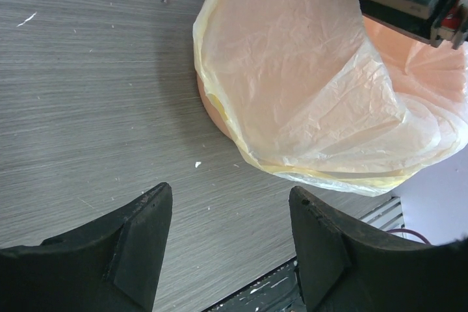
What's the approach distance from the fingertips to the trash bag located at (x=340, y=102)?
0.089 m
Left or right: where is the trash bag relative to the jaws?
right
